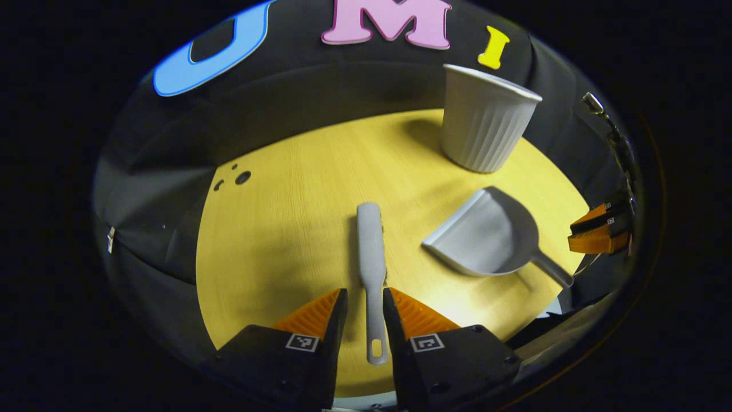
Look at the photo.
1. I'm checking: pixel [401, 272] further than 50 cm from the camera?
No
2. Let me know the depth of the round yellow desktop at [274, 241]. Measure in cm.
It's roughly 31.5 cm from the lens.
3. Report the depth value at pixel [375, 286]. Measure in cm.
Depth: 19.1 cm.
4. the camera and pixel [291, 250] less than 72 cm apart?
Yes
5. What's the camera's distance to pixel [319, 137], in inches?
Roughly 18.2 in.
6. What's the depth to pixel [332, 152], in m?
The depth is 0.423 m.
